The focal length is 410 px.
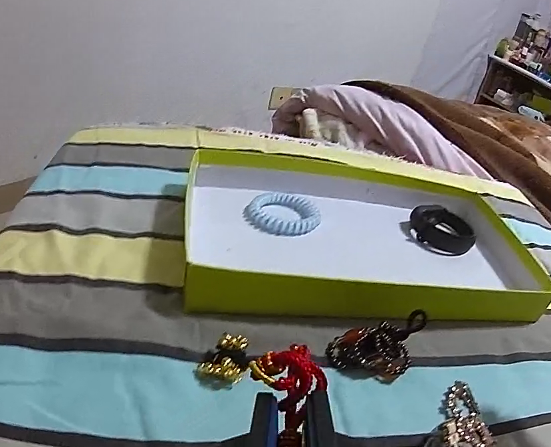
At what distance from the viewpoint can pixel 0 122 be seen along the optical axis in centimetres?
96.9

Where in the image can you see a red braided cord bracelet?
(295, 372)

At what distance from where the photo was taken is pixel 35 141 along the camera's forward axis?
3.494 feet

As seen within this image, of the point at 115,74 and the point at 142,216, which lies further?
the point at 115,74

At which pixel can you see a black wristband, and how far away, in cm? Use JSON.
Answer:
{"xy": [440, 230], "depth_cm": 32.2}

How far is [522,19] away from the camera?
204.7cm

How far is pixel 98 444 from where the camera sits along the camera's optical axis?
0.146 metres

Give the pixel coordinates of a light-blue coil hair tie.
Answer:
(282, 214)

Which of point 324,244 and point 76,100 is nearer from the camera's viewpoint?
point 324,244

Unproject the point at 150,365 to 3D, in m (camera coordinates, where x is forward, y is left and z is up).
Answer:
(0.186, 0.062, -0.068)

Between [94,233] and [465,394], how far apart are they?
0.260m

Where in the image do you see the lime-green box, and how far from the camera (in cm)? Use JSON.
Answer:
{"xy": [361, 299], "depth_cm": 23.0}

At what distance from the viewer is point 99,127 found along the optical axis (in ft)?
1.372

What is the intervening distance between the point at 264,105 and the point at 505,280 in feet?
4.233

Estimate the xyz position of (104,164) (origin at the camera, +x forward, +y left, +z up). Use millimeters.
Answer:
(347, 154, 58)

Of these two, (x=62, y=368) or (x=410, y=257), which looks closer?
(x=62, y=368)

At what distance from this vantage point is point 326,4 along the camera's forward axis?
136.5 centimetres

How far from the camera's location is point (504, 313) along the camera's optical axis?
262 mm

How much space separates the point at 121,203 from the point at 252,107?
1.236 m

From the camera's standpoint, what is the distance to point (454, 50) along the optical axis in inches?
74.50

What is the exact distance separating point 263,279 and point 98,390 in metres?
0.101
